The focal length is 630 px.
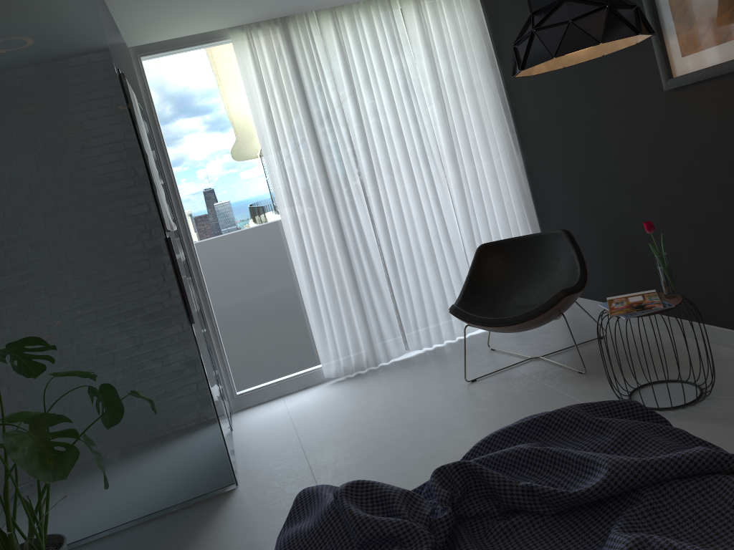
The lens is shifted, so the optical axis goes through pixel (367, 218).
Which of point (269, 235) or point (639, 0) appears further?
point (269, 235)

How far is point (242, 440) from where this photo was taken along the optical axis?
371 cm

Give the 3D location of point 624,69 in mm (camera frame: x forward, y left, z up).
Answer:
(3389, -1379, 801)

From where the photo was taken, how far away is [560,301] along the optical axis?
332 cm

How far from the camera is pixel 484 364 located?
3918 mm

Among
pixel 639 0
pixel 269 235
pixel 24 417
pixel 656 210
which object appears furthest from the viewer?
pixel 269 235

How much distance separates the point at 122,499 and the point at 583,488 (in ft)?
8.11

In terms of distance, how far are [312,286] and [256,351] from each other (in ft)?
1.99

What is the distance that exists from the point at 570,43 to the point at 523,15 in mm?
1802

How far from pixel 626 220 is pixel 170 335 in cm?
262

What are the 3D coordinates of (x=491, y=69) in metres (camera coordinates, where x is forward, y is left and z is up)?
(4.62, -0.91, 1.09)

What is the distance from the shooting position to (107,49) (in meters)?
2.97

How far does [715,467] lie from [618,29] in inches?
71.4

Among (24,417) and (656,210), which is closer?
(24,417)

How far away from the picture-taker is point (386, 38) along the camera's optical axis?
14.7ft

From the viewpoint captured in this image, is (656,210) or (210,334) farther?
(210,334)

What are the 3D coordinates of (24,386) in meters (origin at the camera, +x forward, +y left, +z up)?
(2.88, 1.56, -0.76)

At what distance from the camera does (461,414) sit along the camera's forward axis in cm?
326

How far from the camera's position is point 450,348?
4429 millimetres

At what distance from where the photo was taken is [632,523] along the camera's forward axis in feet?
3.76

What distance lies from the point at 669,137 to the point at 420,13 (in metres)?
2.00

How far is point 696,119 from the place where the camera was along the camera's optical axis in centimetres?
301

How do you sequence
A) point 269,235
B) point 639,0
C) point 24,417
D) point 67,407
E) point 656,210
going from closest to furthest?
point 24,417, point 67,407, point 639,0, point 656,210, point 269,235
